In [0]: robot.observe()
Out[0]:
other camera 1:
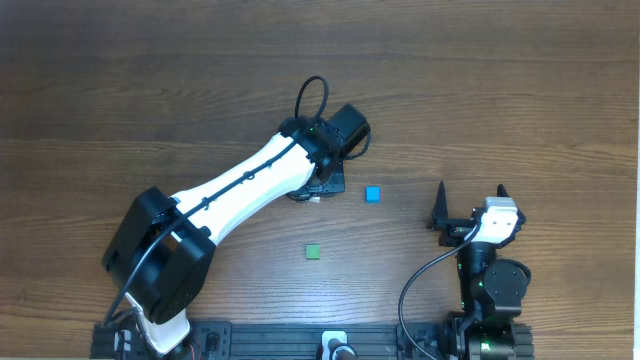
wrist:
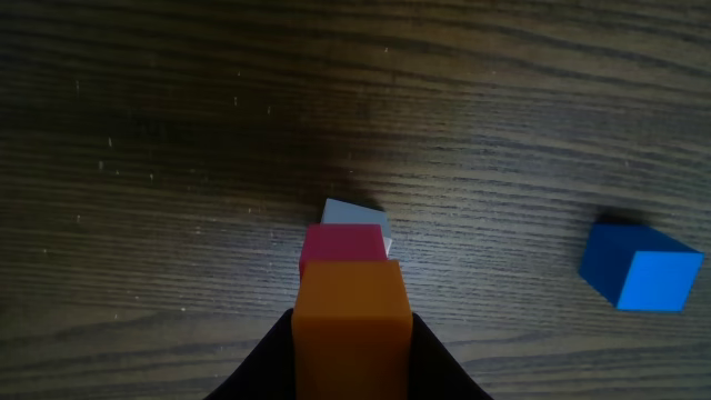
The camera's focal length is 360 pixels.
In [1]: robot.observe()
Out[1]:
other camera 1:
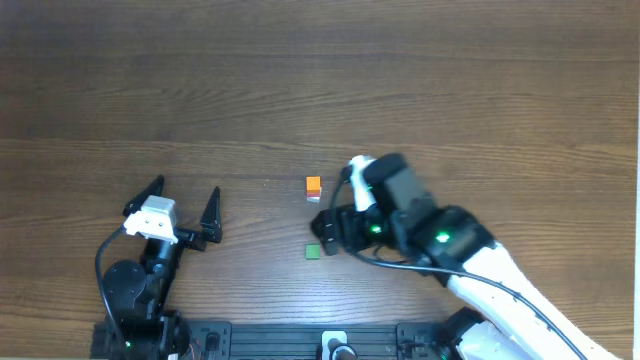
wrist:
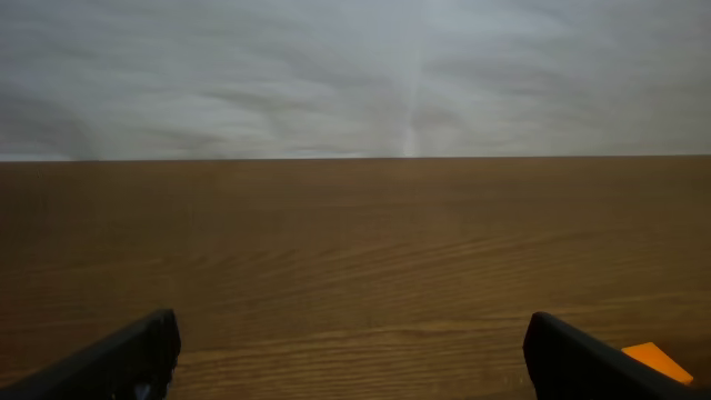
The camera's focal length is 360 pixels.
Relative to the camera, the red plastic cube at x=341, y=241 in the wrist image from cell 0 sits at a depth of four inches.
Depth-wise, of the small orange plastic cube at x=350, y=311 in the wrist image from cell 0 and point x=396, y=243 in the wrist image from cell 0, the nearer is the small orange plastic cube at x=350, y=311 in the wrist image from cell 0.
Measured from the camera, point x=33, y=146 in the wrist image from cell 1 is twenty-two inches away.
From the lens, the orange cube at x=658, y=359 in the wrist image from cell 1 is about twelve inches away.
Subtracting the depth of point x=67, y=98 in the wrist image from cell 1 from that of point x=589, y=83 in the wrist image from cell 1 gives six inches.
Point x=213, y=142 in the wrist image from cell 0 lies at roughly six inches from the camera.
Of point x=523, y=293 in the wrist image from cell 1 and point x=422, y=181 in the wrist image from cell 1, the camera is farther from point x=422, y=181 in the wrist image from cell 1.
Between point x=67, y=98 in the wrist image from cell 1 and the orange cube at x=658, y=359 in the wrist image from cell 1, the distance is thirty inches.
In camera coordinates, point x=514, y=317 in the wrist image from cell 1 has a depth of fourteen inches.
